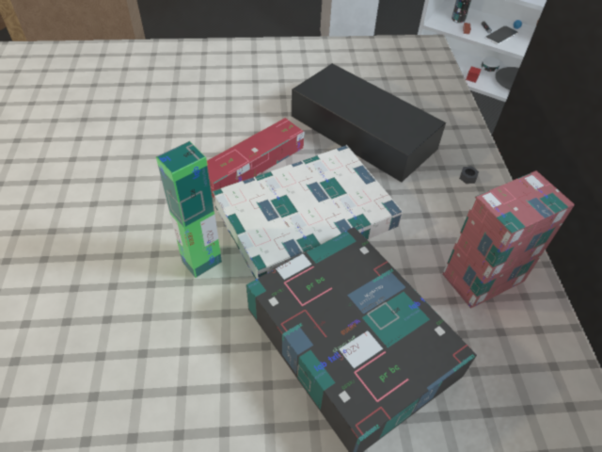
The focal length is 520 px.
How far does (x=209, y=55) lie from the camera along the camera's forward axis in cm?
104.0

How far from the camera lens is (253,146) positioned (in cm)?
81.7

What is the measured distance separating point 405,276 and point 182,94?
53.5 centimetres

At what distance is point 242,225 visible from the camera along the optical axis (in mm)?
719

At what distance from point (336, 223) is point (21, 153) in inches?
20.90

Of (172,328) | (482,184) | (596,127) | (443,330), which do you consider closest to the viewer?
(443,330)

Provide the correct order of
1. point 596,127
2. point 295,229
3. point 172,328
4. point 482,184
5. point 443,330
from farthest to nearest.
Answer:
1. point 596,127
2. point 482,184
3. point 295,229
4. point 172,328
5. point 443,330

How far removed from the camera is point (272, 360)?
63.0 cm

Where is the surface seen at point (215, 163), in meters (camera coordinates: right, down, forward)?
(-0.129, -0.095, 0.791)

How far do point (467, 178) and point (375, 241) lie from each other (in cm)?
19.6

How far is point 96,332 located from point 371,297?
0.34m

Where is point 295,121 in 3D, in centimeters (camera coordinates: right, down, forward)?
(-0.9, -18.3, 91.6)

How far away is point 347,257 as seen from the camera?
656 mm

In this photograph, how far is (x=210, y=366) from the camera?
622 mm

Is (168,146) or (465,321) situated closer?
(465,321)

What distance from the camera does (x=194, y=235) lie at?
64.1 cm

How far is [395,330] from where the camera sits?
592 mm

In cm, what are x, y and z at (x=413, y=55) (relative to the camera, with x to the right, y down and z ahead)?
(22.9, -34.8, 106.1)

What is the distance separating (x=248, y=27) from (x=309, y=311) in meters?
2.45

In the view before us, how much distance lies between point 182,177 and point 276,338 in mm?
217

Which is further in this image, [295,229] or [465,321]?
[295,229]

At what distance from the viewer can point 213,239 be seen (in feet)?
2.20
